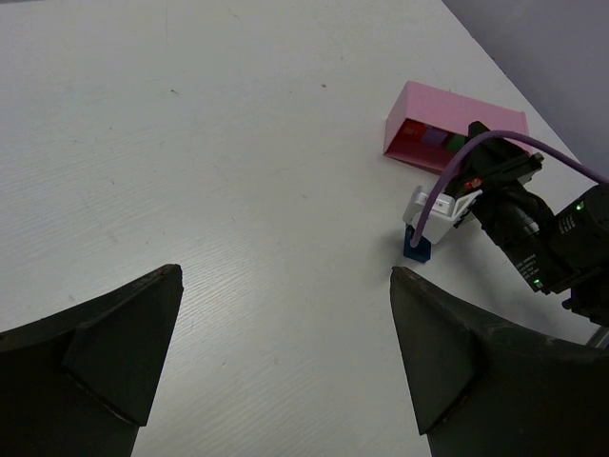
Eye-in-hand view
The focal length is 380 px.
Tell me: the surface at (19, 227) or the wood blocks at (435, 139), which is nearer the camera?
The surface at (19, 227).
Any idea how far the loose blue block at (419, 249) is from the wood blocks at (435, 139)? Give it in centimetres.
14.4 cm.
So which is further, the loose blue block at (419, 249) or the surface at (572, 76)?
The surface at (572, 76).
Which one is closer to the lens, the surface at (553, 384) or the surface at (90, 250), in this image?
The surface at (553, 384).
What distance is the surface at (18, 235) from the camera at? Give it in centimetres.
33.0 cm.
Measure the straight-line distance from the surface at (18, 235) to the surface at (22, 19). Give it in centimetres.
26.6 cm.
